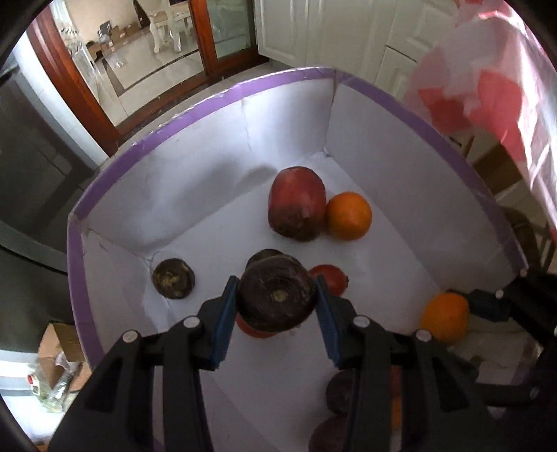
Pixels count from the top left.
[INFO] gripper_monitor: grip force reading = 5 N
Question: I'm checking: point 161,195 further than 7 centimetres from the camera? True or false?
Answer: true

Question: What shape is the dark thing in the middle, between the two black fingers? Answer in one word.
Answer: Round

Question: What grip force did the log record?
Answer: The log recorded a grip force of 5 N.

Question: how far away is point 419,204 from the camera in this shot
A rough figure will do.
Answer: 17 centimetres

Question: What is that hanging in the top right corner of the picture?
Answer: It is a red and white patterned cloth.

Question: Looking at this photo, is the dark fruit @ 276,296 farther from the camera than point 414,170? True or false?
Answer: false

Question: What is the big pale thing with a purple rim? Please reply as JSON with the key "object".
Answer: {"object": "container"}

